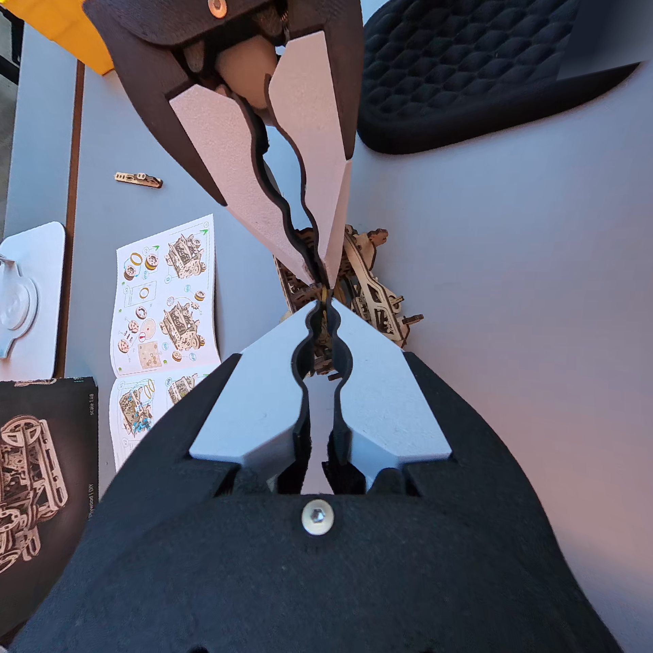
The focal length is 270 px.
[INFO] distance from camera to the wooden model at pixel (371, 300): 145 millimetres
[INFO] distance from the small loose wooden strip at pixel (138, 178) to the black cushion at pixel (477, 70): 338 millimetres
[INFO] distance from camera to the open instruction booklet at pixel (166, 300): 283 millimetres
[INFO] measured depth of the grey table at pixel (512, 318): 179 millimetres
